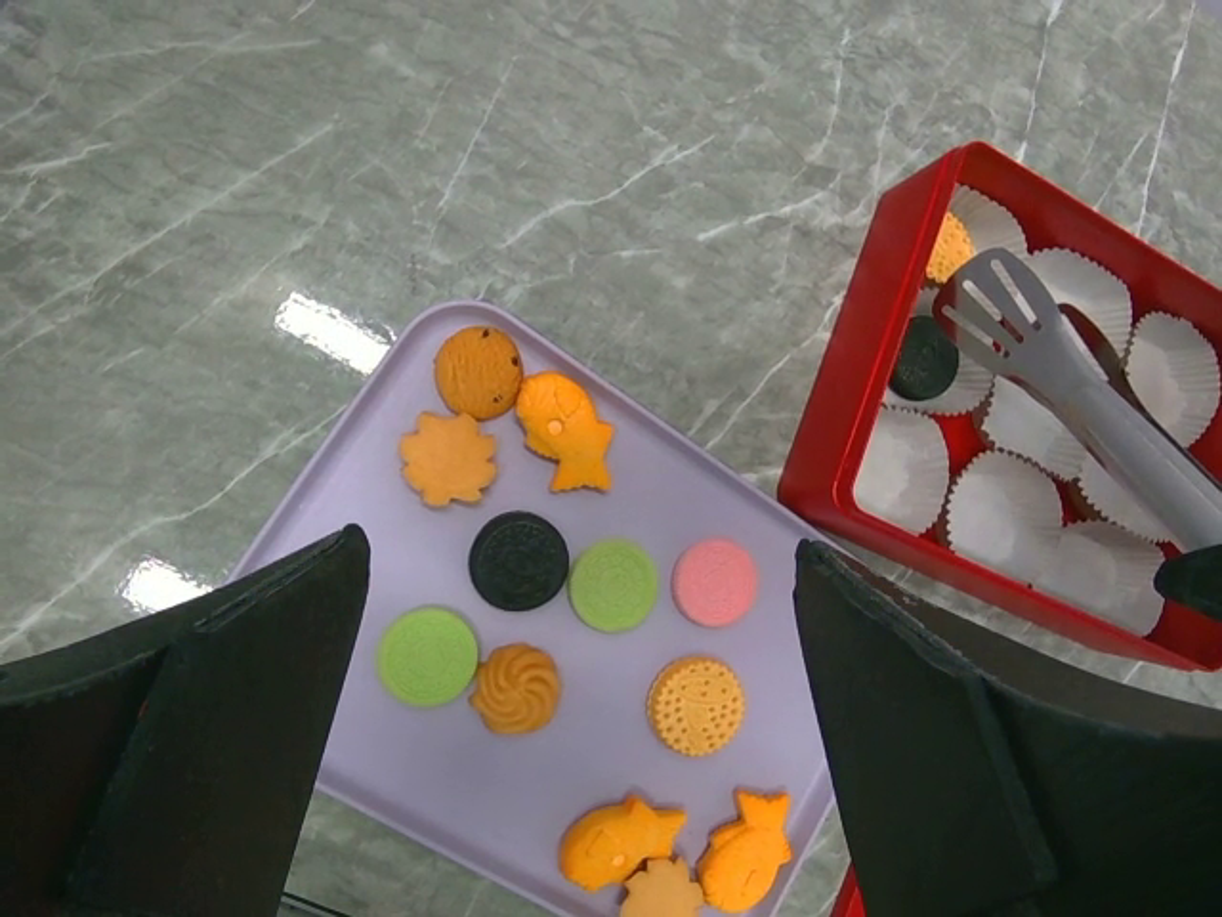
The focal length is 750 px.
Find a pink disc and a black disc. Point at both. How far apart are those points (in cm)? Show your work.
Pink disc: at (715, 581), depth: about 37.5 cm
Black disc: at (518, 560), depth: about 34.2 cm
Difference across the image: about 9.6 cm
Depth difference = 37.5 - 34.2 = 3.3 cm
Distance = sqrt(difference across the image^2 + depth difference^2) = sqrt(9.6^2 + 3.3^2) = 10.2 cm
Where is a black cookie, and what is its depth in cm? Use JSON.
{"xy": [925, 358], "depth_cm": 40.3}
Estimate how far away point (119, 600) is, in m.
0.312
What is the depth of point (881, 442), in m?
0.403
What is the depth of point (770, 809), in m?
0.371
